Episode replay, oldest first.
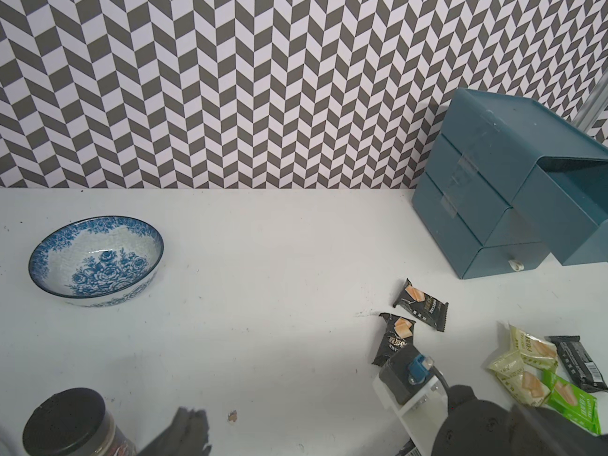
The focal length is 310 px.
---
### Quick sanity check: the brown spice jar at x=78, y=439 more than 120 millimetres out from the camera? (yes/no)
Yes

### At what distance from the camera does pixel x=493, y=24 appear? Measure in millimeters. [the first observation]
530 millimetres

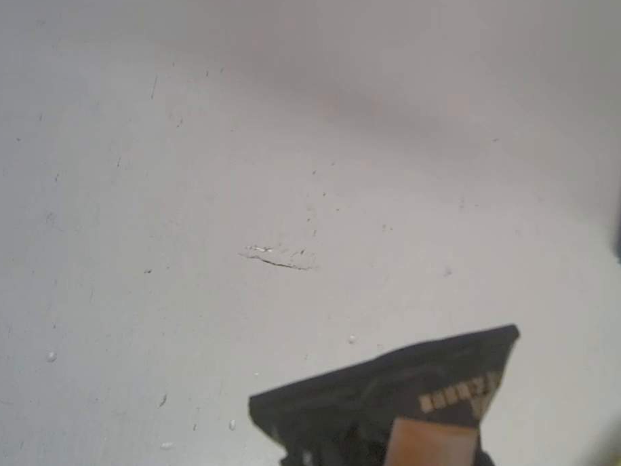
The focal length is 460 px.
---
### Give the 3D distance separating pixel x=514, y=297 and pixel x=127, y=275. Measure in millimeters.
214 millimetres

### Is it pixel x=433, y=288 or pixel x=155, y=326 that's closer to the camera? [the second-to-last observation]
Pixel x=155, y=326

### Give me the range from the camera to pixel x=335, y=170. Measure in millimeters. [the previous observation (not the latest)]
645 millimetres

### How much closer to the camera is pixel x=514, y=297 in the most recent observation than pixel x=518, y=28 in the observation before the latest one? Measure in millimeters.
282 millimetres

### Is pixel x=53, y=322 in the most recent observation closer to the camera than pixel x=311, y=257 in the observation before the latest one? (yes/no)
Yes

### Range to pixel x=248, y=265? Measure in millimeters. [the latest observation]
251 millimetres

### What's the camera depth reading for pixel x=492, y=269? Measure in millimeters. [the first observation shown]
510 millimetres

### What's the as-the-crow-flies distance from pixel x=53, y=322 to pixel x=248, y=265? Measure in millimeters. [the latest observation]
96 millimetres

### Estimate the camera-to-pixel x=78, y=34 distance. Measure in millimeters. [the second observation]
241 millimetres

